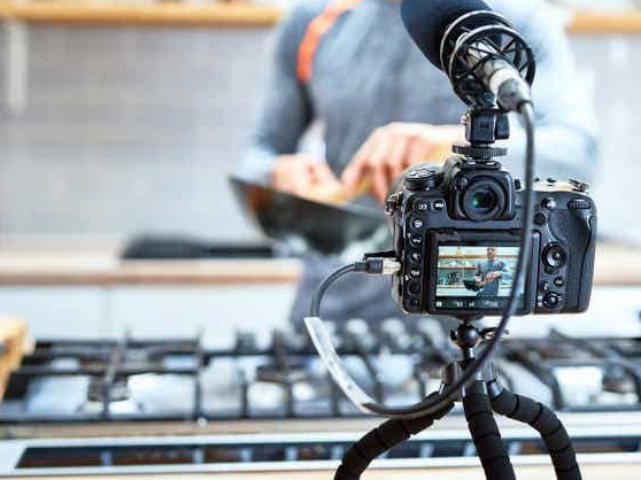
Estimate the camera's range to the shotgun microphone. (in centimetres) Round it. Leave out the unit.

106

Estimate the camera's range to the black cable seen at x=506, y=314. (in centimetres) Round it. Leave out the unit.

99

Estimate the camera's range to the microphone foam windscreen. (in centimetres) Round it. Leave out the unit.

112

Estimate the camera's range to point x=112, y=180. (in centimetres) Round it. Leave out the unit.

340

